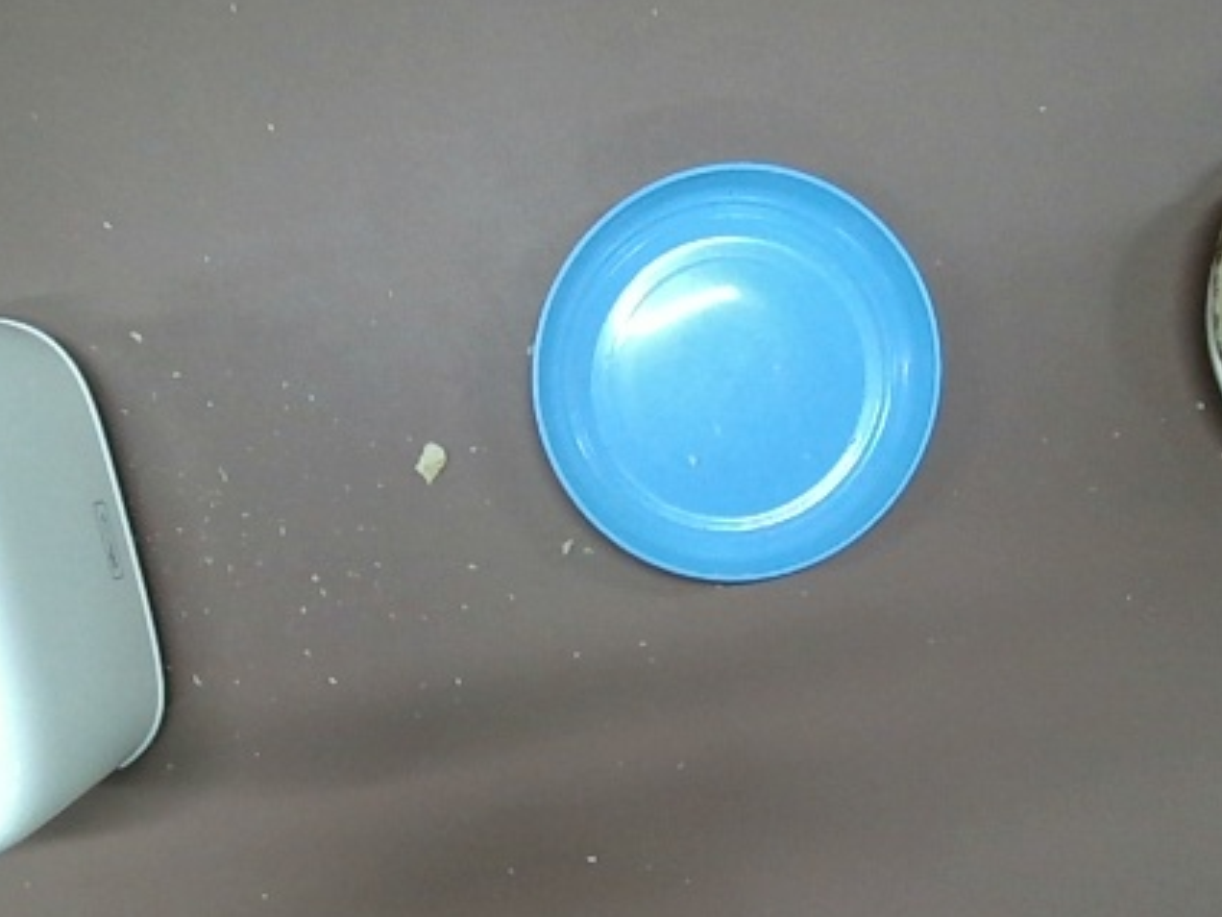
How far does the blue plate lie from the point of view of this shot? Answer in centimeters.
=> 55.2
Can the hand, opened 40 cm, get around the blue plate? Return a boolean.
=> True
